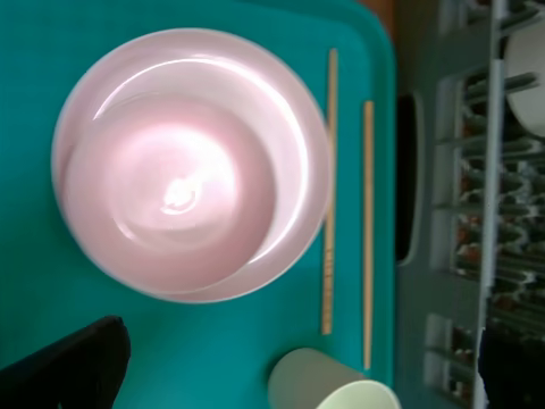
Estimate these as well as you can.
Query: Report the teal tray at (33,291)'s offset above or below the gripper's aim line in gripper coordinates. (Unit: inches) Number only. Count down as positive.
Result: 3.1
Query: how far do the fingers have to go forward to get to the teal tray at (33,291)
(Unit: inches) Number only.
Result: 4.4
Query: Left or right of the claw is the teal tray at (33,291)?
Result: left
